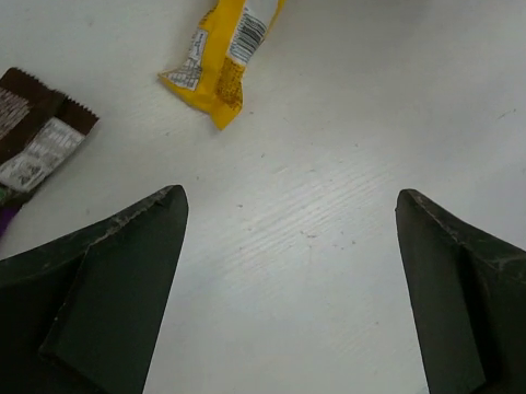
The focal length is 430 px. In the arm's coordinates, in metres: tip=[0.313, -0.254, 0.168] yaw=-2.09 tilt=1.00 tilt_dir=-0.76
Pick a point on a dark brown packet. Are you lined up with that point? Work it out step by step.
Dark brown packet: at (18, 158)
Spot straight below the gripper: (221, 190)
Error right in the image ≈ -0.114 m
Error up in the image ≈ 0.018 m
Image right, in the arm's axes = (cos(yaw), sin(yaw)) = (cos(-2.09), sin(-2.09)) = (-0.496, -0.868)
Image up, in the arm's axes = (-sin(yaw), cos(yaw)) = (0.868, -0.496)
Move = error right · image right + error up · image up = -0.114 · (-0.496, -0.868) + 0.018 · (0.868, -0.496) = (0.072, 0.090) m
Goal = tip + move = (0.313, -0.254) + (0.072, 0.090) = (0.385, -0.164) m
Distance to move = √(0.072² + 0.090²) = 0.115 m
Lined up (within 0.02 m)? 0.115 ≥ 0.02, so no
